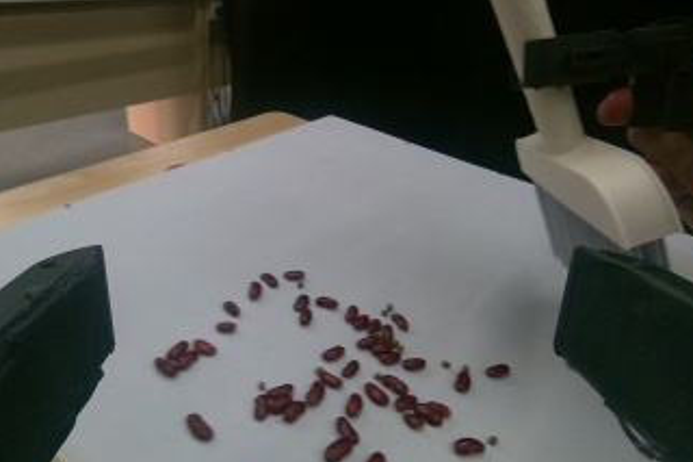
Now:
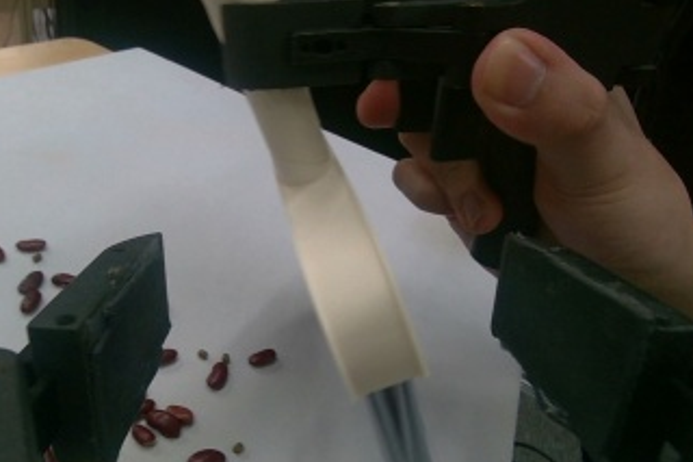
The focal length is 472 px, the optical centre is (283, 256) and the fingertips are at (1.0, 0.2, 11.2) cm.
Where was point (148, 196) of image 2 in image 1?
[372, 233]
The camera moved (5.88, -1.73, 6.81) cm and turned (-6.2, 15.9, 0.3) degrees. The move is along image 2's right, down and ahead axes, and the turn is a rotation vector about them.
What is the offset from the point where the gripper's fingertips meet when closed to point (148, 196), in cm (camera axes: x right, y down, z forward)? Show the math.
Match in image 1: (372, 233)
Lens distortion: small
Without the rotation = (372, 233) rotated by (6.2, -15.9, -0.3) degrees = (240, 182)
Shift in x = 240 - 148 = 92 px
Pixels from centre = 240 - 283 = -43 px
Depth = (focal length × move right - pixels from centre × move ahead) / shift = (472 × 5.88 - (-43) × 6.81) / 92 = (2775.36 - (-292.83)) / 92 = 3068.19 / 92 = 33.3 cm
Right of the camera = (x - centre x) × depth / focal length = (148 - 283) × 33.3 / 472 = -9.5 cm
Down from the camera = (y - centre y) × depth / focal length = (196 - 256) × 33.3 / 472 = -4.2 cm
Offset = (right, down, depth) - fingertips = (-9.5, -4.2, 33.3) - (1.0, 0.2, 11.2) = (-10.5, -4.4, 22.1) cm
Between the fingers? no
